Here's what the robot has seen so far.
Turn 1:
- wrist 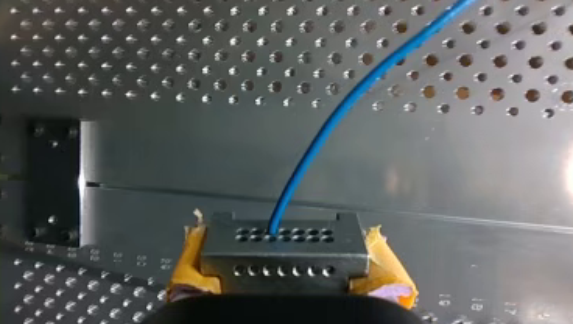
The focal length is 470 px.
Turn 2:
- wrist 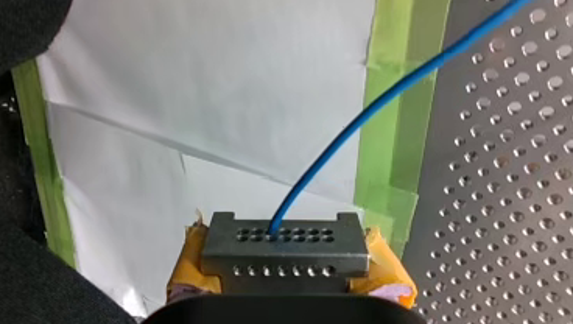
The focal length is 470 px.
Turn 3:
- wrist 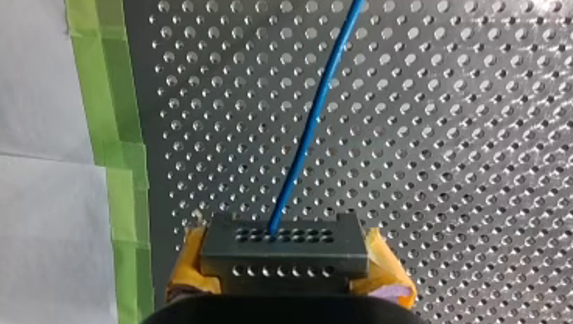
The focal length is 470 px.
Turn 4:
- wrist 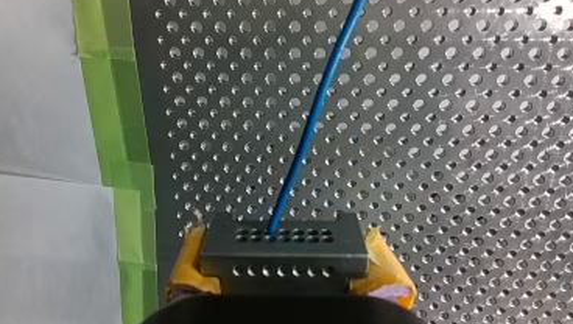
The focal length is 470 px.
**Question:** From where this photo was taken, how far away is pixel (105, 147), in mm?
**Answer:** 427 millimeters.

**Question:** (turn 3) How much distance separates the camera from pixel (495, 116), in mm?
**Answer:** 389 millimeters.

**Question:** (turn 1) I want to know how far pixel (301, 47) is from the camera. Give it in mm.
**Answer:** 317 millimeters.

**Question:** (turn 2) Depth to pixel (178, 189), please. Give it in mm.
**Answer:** 493 millimeters.

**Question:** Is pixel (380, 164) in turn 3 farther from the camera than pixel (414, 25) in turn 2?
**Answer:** Yes.

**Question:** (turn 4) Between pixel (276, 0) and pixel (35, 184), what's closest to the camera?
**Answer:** Pixel (276, 0).

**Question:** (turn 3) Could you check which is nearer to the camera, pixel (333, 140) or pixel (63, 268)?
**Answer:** Pixel (333, 140).

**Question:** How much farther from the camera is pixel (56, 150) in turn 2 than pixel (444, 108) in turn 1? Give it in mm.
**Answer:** 255 millimeters.

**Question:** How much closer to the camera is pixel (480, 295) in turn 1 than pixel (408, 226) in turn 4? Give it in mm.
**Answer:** 113 millimeters.

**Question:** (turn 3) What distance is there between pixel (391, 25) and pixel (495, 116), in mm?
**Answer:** 114 millimeters.

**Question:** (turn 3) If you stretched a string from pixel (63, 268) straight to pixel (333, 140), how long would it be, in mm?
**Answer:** 328 millimeters.

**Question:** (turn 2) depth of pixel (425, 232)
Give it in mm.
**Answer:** 384 millimeters.

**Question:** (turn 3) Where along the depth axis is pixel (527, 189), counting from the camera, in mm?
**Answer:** 409 millimeters.

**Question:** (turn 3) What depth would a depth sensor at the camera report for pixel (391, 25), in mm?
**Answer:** 371 millimeters.

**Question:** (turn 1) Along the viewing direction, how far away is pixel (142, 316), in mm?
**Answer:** 356 millimeters.

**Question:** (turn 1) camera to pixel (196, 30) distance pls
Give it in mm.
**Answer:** 332 millimeters.

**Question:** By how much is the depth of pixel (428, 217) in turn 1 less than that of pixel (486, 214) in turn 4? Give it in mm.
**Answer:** 97 millimeters.

